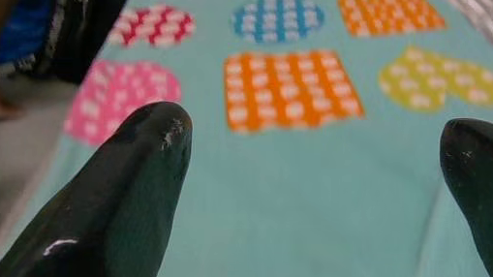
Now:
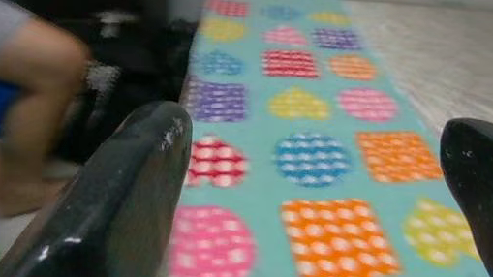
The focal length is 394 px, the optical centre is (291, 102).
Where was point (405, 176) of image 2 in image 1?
[393, 29]
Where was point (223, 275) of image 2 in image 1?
hidden
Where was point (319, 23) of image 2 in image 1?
out of view
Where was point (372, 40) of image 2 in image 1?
out of view
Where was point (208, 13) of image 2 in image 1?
out of view
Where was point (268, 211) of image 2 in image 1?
[209, 64]
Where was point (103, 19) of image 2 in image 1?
out of view
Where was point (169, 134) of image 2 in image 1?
on the gripper
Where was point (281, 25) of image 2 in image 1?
out of view
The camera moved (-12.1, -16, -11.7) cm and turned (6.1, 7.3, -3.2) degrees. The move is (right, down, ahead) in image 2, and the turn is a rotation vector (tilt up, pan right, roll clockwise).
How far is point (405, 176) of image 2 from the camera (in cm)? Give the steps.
Same point in image 1: (393, 29)
Lens distortion: small
With the camera's turn undone = (393, 29) rotated by (-6.1, -7.3, 3.2) degrees = (342, 77)
Shift in y = 77 - 176 = -99 px
Pixels from centre = 77 - 102 = -25 px
Depth = (focal length · move down - pixels from centre · move ahead) / shift = (394 · (-16) - (-25) · (-11.7)) / (-99) = (-6304 - 292.5) / (-99) = -6596.5 / (-99) = 66.6 cm
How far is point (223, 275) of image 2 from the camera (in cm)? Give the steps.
Same point in image 1: hidden, so can't triangulate
Depth by eye ≈ 47.1 cm
